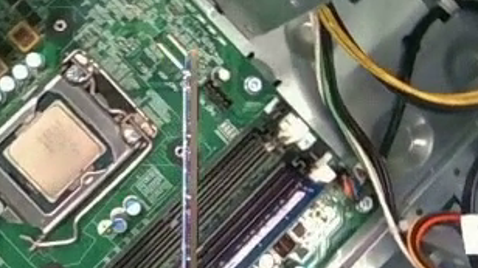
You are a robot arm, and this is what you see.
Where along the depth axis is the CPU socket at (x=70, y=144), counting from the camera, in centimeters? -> Roughly 26 cm.
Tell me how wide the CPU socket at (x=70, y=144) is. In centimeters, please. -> Roughly 7 cm.
